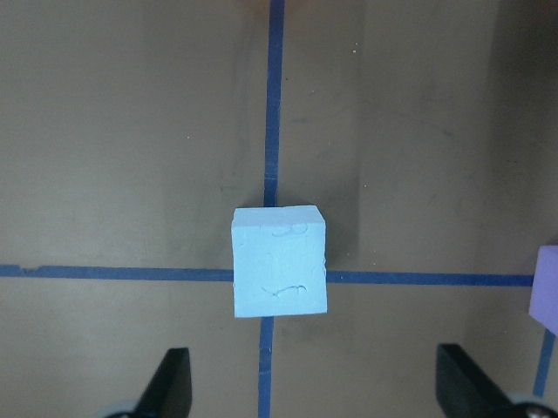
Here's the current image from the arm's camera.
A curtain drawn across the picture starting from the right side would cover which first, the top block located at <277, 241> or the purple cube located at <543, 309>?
The purple cube
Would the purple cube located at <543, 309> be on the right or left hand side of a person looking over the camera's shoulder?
Right
